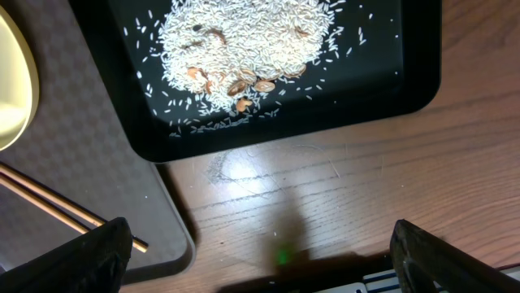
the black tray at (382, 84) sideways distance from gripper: 5 inches to the right
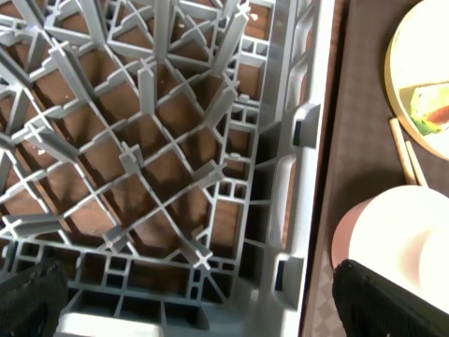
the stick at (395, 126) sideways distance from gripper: 8 inches to the right
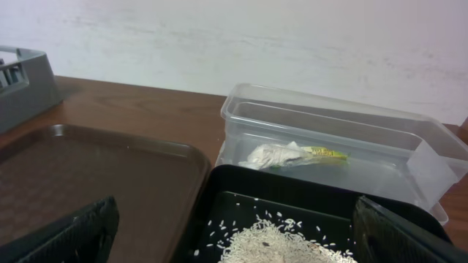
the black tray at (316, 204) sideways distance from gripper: 4 inches to the right
